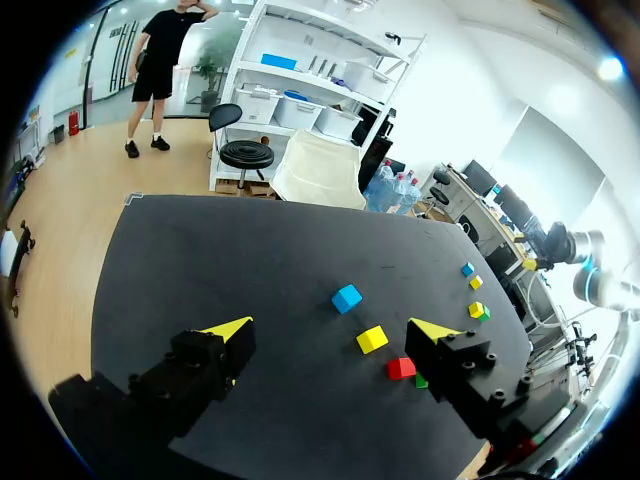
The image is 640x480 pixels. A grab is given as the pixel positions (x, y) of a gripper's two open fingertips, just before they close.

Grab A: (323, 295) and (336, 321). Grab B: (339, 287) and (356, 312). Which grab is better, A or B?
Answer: B

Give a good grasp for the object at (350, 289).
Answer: [[337, 287], [352, 316]]

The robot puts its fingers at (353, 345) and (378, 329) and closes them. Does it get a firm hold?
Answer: Yes

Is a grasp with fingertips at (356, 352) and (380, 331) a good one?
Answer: Yes

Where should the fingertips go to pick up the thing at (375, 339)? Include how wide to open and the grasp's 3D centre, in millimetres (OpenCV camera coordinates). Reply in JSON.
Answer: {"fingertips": [[360, 363], [374, 321]], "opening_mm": 81, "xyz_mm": [59, 148, 294]}

